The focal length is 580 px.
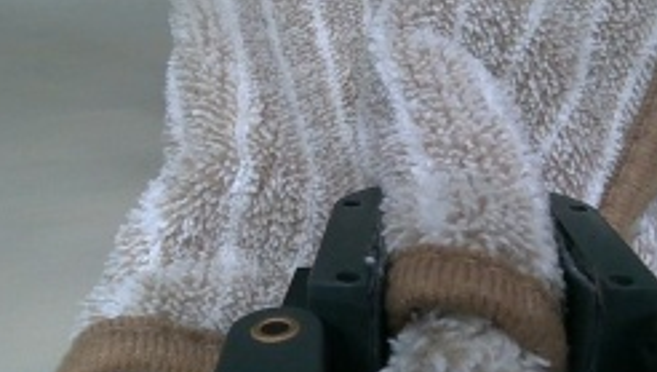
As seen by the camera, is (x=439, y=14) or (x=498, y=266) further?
(x=439, y=14)

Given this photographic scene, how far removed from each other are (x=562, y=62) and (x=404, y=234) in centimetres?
6.3

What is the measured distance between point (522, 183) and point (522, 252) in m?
0.014

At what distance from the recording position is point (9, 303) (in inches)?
5.39

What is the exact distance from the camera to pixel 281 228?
11.1cm

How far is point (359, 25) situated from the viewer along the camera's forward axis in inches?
5.51

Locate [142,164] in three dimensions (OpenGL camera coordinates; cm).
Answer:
(-4.7, 0.5, -15.8)

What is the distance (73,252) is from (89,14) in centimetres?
9.3

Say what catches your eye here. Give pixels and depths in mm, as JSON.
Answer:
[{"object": "beige striped towel", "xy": [447, 73], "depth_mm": 109}]

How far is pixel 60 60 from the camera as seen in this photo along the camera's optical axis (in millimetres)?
188

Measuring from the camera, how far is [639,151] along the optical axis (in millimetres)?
112

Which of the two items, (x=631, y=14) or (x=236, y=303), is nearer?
(x=236, y=303)

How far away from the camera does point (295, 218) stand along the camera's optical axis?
0.113 metres

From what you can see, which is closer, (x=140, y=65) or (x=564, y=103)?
(x=564, y=103)

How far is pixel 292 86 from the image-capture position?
132mm

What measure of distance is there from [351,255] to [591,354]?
0.035m

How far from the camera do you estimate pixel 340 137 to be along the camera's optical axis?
0.122 metres

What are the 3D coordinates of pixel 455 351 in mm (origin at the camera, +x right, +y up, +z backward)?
(16, -21, -71)
